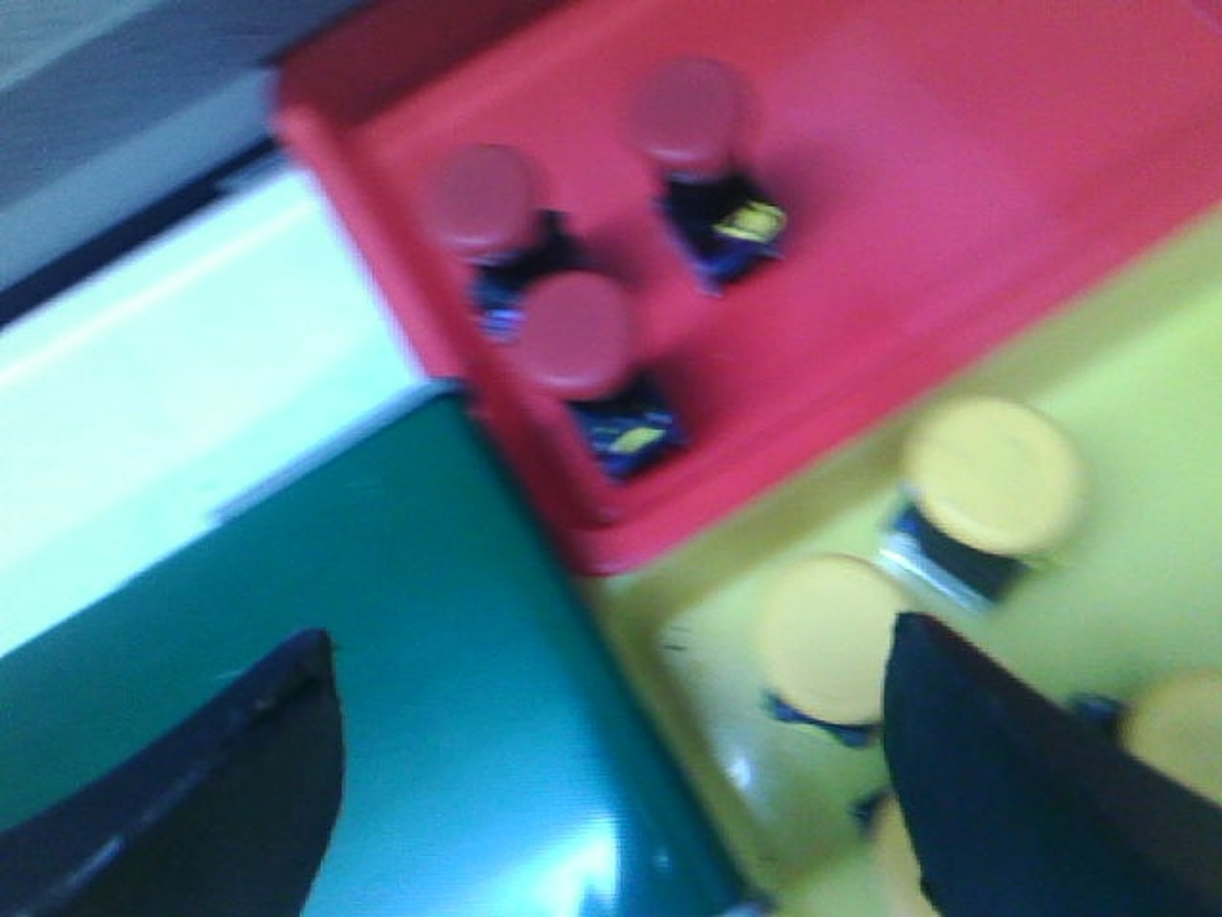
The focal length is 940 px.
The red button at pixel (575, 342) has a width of 3.1 cm.
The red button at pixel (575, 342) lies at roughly 25.6 cm from the camera.
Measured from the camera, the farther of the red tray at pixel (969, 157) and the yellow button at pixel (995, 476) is the red tray.
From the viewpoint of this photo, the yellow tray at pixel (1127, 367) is 30.5 cm away.
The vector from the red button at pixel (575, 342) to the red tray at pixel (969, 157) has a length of 17.8 cm.
